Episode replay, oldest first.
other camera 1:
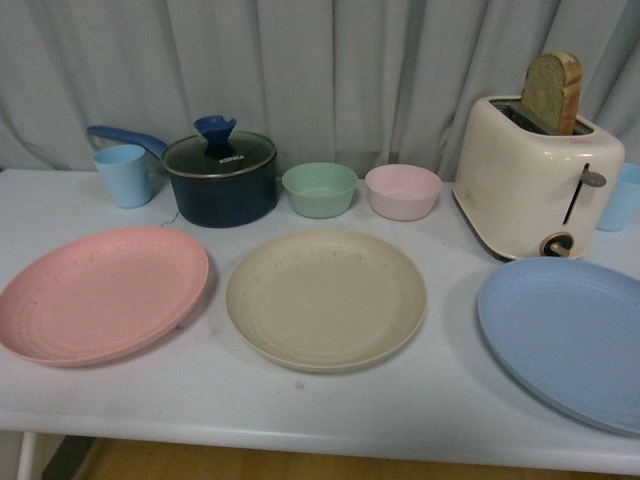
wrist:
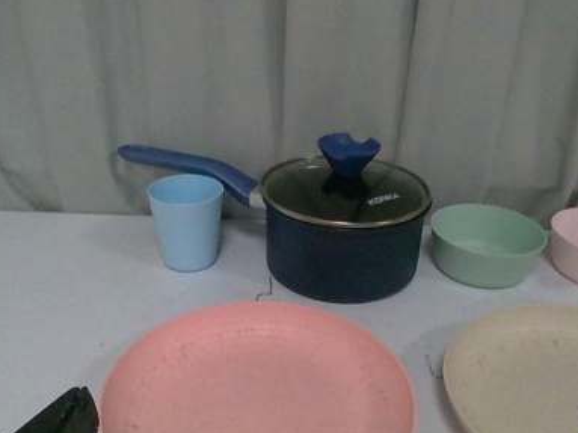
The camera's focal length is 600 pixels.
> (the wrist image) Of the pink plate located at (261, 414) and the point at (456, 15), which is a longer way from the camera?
point at (456, 15)
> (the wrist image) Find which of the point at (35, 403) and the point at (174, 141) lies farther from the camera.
point at (174, 141)
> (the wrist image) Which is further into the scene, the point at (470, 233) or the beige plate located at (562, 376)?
point at (470, 233)
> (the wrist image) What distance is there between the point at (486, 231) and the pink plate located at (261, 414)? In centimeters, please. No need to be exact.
37
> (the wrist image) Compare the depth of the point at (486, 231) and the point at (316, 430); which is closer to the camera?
point at (316, 430)
